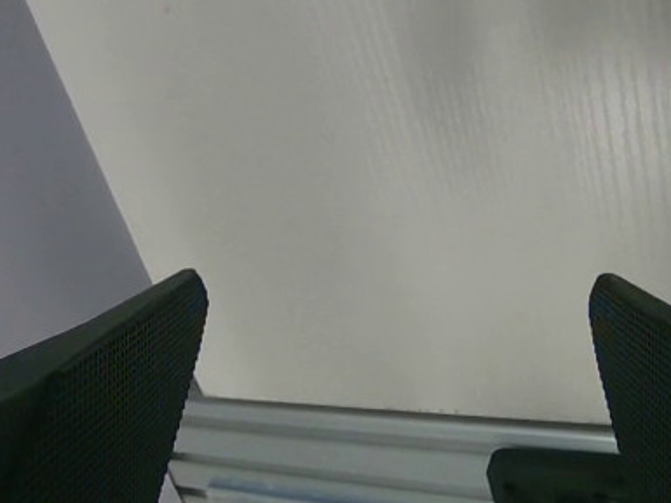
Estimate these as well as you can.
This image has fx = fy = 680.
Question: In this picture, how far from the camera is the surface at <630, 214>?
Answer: About 0.226 m

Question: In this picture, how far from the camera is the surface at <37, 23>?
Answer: About 0.301 m

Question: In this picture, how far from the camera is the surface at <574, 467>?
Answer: About 0.296 m

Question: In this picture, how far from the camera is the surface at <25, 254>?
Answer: About 0.352 m

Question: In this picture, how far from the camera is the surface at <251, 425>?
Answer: About 0.380 m

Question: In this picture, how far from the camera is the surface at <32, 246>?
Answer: About 0.354 m

